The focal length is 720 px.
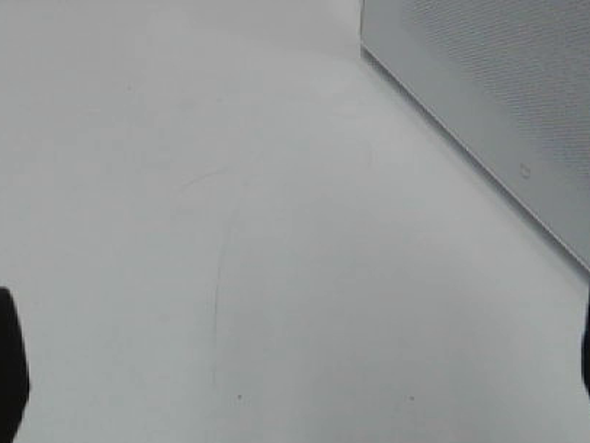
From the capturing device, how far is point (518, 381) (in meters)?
0.387

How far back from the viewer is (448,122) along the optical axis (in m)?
0.484

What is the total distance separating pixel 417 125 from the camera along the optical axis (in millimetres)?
497

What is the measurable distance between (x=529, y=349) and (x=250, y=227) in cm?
17.6

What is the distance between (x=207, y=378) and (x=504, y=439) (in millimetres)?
155

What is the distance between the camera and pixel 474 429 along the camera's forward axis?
37.2 cm

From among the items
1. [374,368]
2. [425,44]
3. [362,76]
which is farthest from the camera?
[362,76]

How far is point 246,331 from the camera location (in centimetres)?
40.4

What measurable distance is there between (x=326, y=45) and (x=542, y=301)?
25.3cm

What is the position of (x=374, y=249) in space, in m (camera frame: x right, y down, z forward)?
(0.048, 0.017, 0.436)

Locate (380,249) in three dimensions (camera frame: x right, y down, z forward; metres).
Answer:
(0.052, 0.017, 0.436)

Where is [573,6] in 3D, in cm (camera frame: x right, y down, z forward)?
(13.6, -10.5, 34.4)

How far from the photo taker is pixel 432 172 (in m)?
0.472

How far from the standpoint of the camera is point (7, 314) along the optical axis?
4.67 inches

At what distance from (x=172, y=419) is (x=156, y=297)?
7.2 centimetres

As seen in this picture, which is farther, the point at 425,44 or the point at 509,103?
the point at 425,44

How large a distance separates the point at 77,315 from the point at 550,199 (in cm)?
28.2

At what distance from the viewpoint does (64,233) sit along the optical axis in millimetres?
444

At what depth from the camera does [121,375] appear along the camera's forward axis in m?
0.390

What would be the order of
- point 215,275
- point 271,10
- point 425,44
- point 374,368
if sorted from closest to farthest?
1. point 374,368
2. point 215,275
3. point 425,44
4. point 271,10

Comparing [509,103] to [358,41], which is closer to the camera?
[509,103]

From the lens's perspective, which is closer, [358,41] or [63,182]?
[63,182]

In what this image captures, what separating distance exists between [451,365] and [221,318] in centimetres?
12.8
